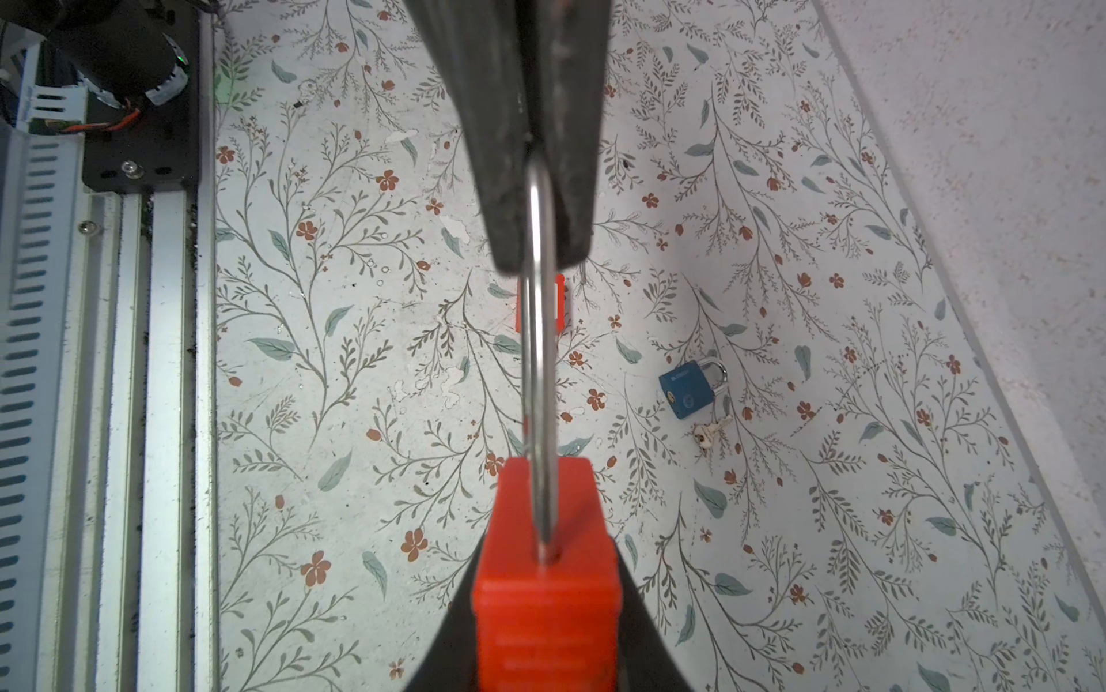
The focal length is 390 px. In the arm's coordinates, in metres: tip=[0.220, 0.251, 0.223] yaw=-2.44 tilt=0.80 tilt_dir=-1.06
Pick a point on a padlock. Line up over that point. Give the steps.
Padlock: pixel (689, 392)
Where the gripper would land: (545, 555)
Gap right in the image ≈ 0.159 m
Gap up in the image ≈ 0.075 m
Image right, in the arm's axes = (cos(yaw), sin(yaw)) = (cos(-2.44), sin(-2.44)) = (-0.764, -0.645)
Image up, in the arm's axes = (-sin(yaw), cos(yaw)) = (0.645, -0.764)
Move = gap right × image right + gap up × image up = 0.159 × (-0.764, -0.645) + 0.075 × (0.645, -0.764) = (-0.073, -0.160) m
Goal = tip + move = (0.220, 0.251) + (-0.073, -0.160) = (0.147, 0.091) m
Length of the move = √((-0.073)² + (-0.160)²) = 0.176 m
Lined up before the move (within 0.02 m)? 0.176 ≥ 0.02, so no
